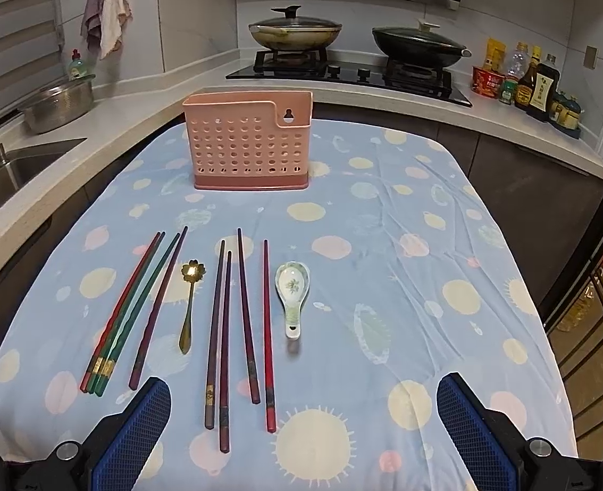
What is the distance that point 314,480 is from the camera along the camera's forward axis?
206 mm

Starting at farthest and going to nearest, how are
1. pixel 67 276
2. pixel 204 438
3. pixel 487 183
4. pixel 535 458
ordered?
pixel 487 183 > pixel 67 276 > pixel 204 438 > pixel 535 458

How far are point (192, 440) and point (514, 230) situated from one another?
1.090 meters

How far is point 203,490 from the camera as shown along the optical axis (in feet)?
0.643

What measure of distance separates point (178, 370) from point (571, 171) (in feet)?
3.639

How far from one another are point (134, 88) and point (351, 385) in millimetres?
1092

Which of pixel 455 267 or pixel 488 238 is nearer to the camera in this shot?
pixel 455 267

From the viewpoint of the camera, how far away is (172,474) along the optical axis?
0.659 feet

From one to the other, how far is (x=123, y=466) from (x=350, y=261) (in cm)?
34.7

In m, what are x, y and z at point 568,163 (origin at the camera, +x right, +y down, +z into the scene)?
(0.788, -0.277, 0.726)

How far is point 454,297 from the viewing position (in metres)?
0.355

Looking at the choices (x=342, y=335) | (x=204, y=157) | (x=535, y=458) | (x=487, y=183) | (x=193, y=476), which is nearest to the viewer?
(x=535, y=458)

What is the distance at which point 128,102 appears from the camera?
0.826m

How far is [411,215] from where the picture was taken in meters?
0.477

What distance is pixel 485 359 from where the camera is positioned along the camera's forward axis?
291mm

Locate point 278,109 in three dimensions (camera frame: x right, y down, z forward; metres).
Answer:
(-0.036, -0.214, 0.488)

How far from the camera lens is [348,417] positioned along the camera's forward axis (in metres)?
0.248

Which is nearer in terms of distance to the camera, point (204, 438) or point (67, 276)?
point (204, 438)

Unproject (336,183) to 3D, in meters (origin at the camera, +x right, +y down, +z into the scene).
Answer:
(0.057, -0.101, 0.535)

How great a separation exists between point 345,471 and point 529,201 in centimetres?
99.8

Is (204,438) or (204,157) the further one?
(204,157)

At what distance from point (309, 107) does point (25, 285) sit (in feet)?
1.776

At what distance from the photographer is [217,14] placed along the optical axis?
1.060 meters
